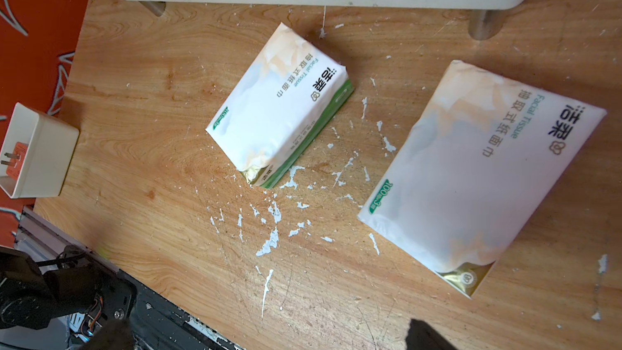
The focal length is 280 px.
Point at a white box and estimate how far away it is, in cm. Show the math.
Position in the image: (48, 136)
Edges: (22, 197), (48, 115)
Size in pixels = √((48 − 22)² + (197 − 115)²) = 86 px
Physical size ≈ 14.3 cm
Depth = focal length × physical size ÷ size in pixels = 280 × 14.3 ÷ 86 = 46.6 cm
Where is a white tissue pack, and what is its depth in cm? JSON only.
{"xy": [497, 136], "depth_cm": 18.4}
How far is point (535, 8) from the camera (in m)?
0.232
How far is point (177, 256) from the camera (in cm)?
37.6
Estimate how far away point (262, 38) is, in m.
0.364
